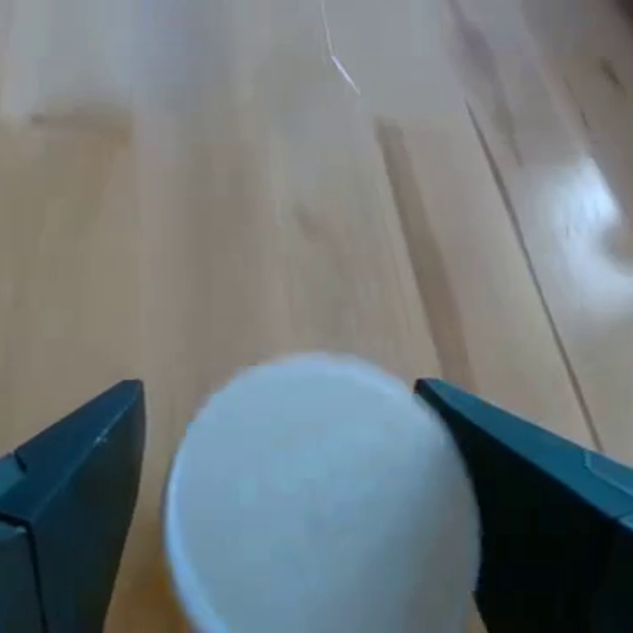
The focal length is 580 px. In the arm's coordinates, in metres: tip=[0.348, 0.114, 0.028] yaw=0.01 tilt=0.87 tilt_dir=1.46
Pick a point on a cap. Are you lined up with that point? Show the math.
Cap: pixel (313, 484)
Where the gripper would land, going straight down: (296, 416)
Offset right in the image ≈ -0.004 m
Offset up in the image ≈ -0.018 m
Image right, in the arm's axes = (cos(yaw), sin(yaw)) = (cos(0.01), sin(0.01)) = (1.000, 0.010)
Image up, in the arm's axes = (-sin(yaw), cos(yaw)) = (-0.010, 1.000)
Move = offset right × image right + offset up × image up = -0.004 × (1.000, 0.010) + (-0.018) × (-0.010, 1.000) = (-0.004, -0.018) m
Goal = tip + move = (0.348, 0.114) + (-0.004, -0.018) = (0.344, 0.096) m
Distance to move = √((-0.004)² + (-0.018)²) = 0.018 m
Lined up (within 0.02 m)? 0.018 < 0.02, so yes
